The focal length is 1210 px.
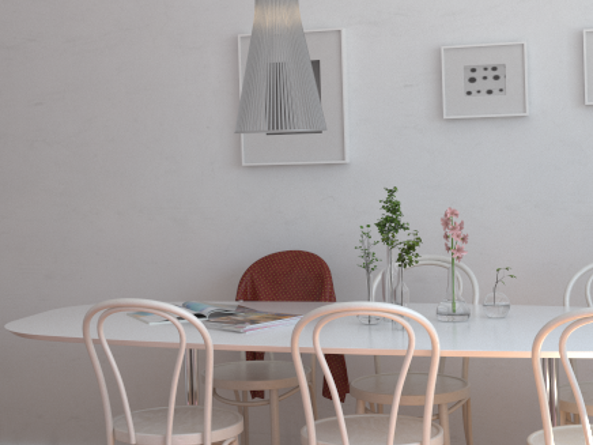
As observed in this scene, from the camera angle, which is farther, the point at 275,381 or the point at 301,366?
the point at 275,381

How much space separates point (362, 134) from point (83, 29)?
1.28 meters

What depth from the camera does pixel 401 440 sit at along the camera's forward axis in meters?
3.37

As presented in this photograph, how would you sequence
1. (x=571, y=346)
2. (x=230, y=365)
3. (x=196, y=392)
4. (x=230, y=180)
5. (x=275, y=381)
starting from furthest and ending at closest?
(x=230, y=180) → (x=230, y=365) → (x=275, y=381) → (x=196, y=392) → (x=571, y=346)

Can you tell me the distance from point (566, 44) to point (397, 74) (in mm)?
631

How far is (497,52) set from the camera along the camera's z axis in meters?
4.51

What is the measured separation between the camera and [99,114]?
5.02m

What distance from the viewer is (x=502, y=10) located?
453cm

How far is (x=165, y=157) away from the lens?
4955 millimetres

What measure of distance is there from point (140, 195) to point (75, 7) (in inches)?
33.3

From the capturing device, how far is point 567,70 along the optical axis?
4.49 meters

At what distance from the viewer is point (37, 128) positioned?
5.11 m

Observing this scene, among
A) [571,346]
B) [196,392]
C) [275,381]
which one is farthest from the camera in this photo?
[275,381]

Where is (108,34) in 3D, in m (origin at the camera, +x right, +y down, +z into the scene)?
(-0.79, -0.79, 4.99)

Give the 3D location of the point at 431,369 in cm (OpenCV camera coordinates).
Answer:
(36, 39, 326)

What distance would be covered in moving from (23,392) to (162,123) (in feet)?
4.39

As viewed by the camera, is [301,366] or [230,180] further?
[230,180]

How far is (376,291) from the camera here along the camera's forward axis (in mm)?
4745

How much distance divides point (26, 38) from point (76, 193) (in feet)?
2.32

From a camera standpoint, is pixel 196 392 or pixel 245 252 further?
pixel 245 252

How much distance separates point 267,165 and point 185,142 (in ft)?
1.19

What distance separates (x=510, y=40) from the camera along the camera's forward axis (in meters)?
4.53

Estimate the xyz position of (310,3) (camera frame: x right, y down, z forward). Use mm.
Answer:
(56, -863, 4734)
